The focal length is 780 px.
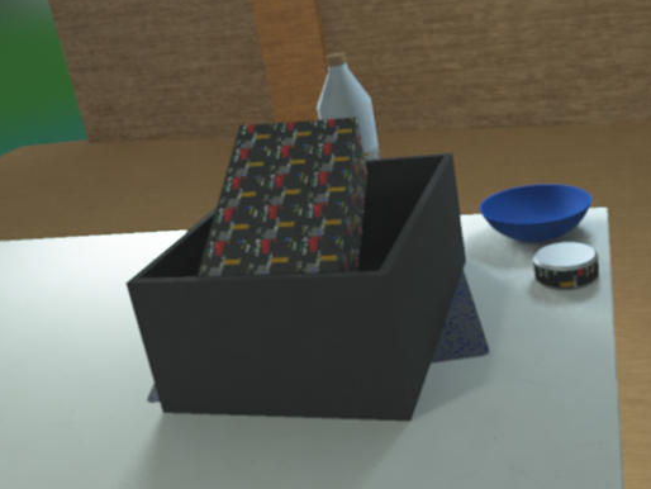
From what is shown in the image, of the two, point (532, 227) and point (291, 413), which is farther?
point (532, 227)

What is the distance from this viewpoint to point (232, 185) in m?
0.94

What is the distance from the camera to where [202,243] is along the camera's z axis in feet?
3.32

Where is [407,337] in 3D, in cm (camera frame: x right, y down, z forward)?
(8.6, 9.8, 83.0)

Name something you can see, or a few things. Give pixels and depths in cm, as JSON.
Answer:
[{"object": "bowl", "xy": [536, 209], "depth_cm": 127.1}, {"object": "box", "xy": [290, 200], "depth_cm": 90.7}, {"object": "can", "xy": [566, 266], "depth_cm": 101.9}]

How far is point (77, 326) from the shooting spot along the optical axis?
120.8 centimetres

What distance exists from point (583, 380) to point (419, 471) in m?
0.22

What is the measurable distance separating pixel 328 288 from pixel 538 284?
0.39 m

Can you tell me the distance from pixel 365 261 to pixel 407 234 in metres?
0.36

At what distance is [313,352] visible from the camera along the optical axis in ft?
2.73

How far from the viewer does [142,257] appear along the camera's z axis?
143.8 centimetres

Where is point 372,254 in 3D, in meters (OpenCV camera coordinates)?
(0.073, 0.015, 1.207)

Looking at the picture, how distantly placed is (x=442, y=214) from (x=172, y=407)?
0.42 meters

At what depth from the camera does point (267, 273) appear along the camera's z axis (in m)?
0.84

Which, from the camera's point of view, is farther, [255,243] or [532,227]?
[532,227]

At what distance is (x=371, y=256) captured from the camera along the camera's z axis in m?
1.21

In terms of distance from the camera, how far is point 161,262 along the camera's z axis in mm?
922
